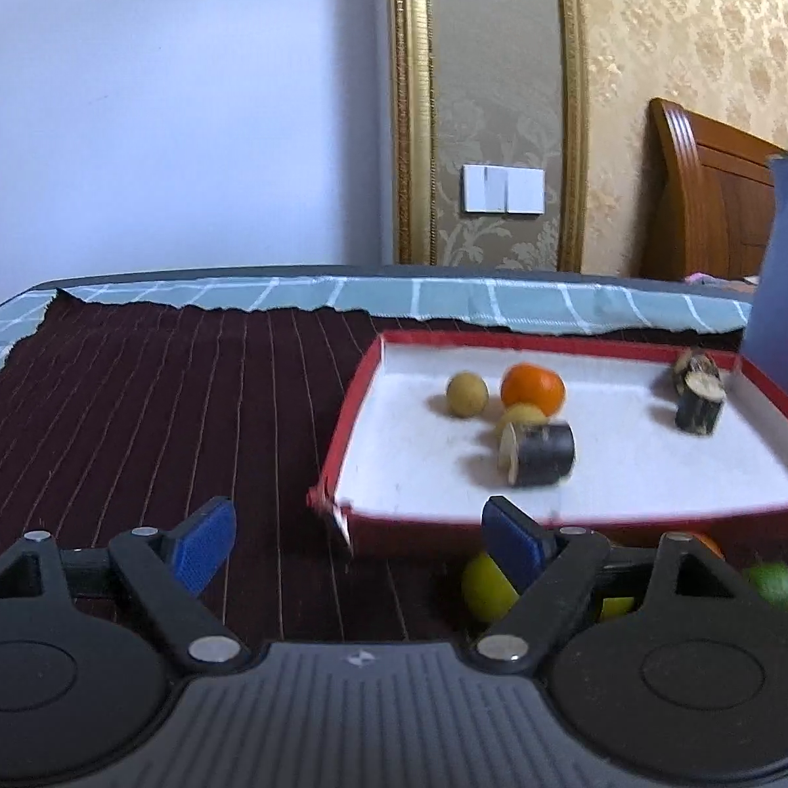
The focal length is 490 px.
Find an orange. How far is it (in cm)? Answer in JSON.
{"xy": [526, 383], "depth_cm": 29.5}
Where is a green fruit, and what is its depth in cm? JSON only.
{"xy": [490, 593], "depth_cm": 17.1}
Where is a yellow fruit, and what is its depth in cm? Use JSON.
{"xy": [468, 392], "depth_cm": 31.0}
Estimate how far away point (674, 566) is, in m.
0.075
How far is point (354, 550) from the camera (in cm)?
20.8
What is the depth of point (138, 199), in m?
0.843
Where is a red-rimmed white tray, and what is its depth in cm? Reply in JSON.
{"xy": [410, 475], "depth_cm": 26.7}
